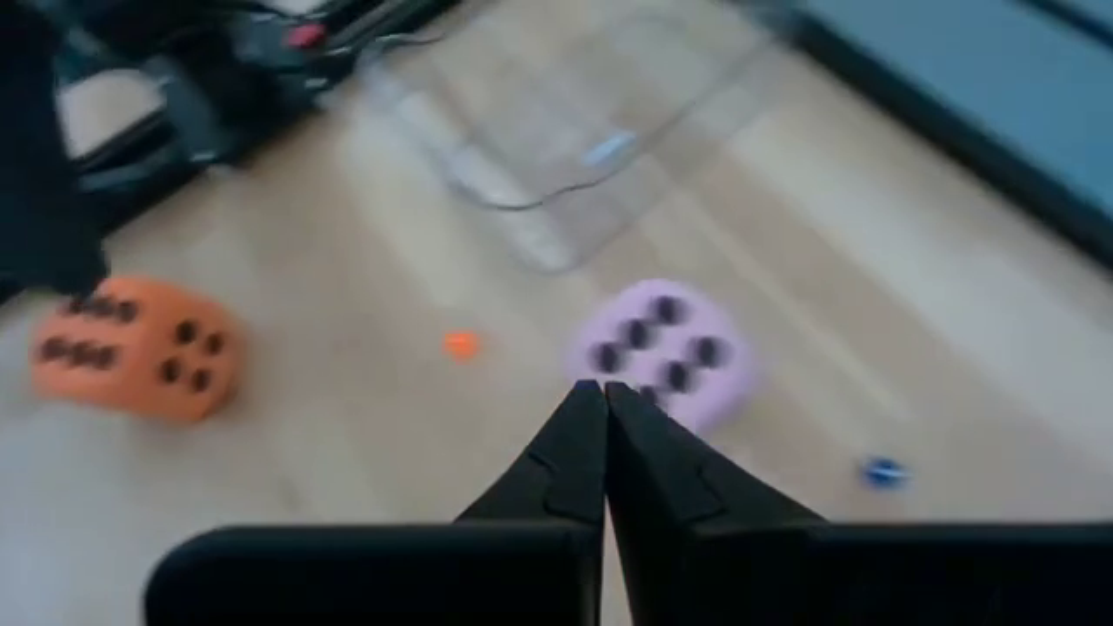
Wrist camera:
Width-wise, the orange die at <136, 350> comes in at 7.8 centimeters.
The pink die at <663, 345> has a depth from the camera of 28.0 centimeters.
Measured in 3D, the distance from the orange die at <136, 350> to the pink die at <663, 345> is 30.2 centimeters.
